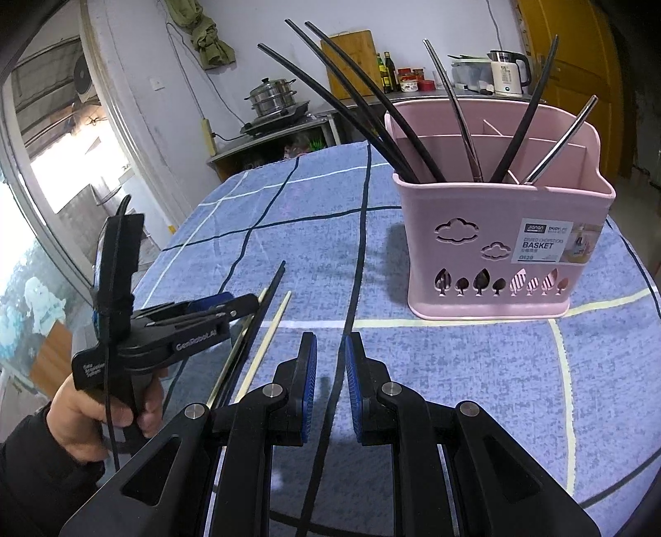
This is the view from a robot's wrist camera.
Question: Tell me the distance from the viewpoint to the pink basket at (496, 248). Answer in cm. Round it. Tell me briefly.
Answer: Estimated at 13 centimeters.

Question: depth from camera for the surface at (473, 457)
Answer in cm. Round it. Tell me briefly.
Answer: 5 centimeters, roughly.

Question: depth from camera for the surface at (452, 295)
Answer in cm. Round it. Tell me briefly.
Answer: Roughly 17 centimeters from the viewpoint.

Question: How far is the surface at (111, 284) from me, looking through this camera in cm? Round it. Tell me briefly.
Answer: The surface at (111, 284) sits about 11 centimeters away.

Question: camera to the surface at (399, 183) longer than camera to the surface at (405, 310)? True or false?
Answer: False.

